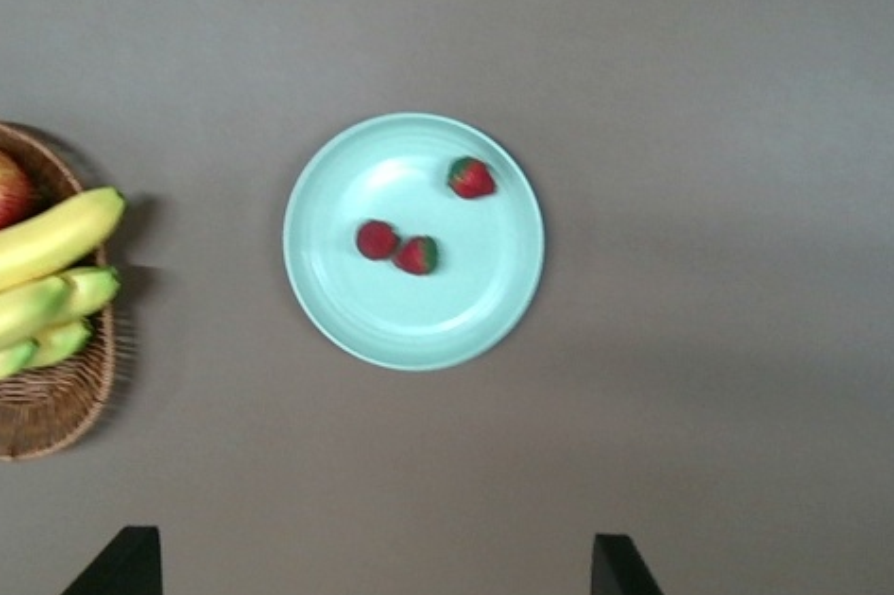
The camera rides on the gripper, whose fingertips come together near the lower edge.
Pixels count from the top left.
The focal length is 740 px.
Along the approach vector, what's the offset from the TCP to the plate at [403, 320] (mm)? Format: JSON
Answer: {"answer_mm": 431}
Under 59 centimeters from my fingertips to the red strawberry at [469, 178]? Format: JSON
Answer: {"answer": true}
